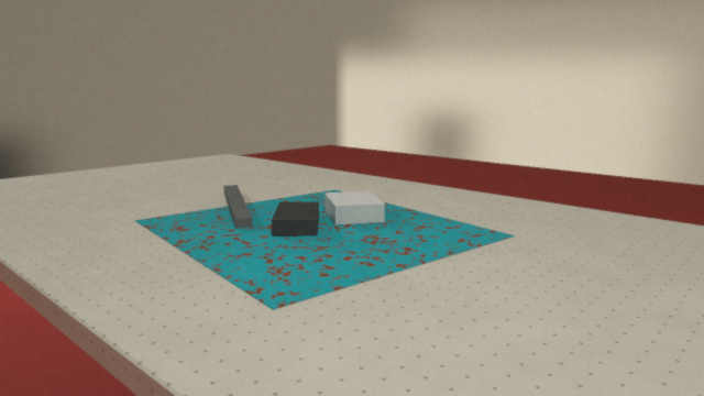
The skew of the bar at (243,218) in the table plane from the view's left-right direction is 73°.
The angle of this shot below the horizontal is 12°.
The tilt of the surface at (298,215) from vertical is 89°.
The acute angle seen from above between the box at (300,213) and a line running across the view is 88°.
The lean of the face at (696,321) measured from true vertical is 90°.
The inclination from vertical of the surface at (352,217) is 0°.
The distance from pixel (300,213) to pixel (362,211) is 8.9 centimeters.
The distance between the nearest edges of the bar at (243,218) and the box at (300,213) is 3.1 centimeters.
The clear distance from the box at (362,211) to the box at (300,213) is 1.4 centimeters.
